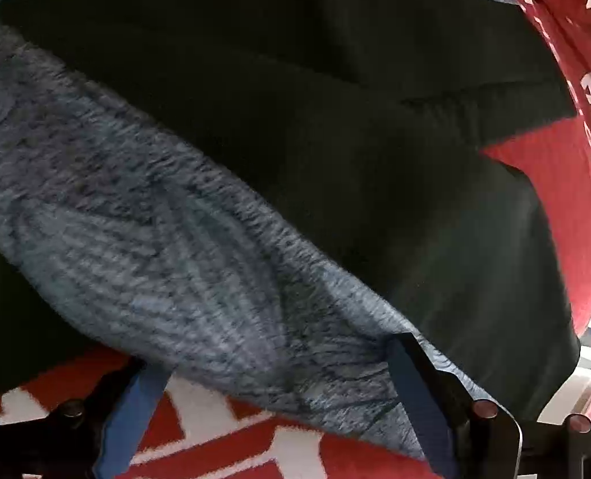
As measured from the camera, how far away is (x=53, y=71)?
0.270 ft

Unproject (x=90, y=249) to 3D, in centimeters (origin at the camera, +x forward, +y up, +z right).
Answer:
(9.1, -0.3, -6.0)

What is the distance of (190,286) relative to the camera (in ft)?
0.323

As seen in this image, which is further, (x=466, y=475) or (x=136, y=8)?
(x=136, y=8)

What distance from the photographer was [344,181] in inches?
5.14

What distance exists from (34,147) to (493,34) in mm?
312

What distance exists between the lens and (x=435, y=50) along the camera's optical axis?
18.4 cm

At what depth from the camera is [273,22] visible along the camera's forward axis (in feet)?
0.458

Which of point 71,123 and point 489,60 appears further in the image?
point 489,60

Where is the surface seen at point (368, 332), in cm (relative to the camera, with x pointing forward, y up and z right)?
(11.9, -3.3, 2.6)

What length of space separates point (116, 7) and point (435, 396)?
0.179 meters

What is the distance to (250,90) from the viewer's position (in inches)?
4.50

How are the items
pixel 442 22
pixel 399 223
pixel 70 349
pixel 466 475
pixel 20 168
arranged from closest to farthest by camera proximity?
pixel 466 475 < pixel 20 168 < pixel 70 349 < pixel 399 223 < pixel 442 22

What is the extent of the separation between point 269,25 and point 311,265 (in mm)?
111

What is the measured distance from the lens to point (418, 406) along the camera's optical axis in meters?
0.091

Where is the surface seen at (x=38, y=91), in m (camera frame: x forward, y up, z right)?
(0.082, 0.047, -0.080)

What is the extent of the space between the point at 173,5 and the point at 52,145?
0.082 m

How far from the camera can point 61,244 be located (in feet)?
0.291

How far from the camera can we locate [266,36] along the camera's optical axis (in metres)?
0.138

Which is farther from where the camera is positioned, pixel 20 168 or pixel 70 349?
pixel 70 349

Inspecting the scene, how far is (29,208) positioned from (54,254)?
0.056ft

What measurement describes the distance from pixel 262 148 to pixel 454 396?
0.317 feet

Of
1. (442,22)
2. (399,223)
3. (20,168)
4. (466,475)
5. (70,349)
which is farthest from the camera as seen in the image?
(442,22)
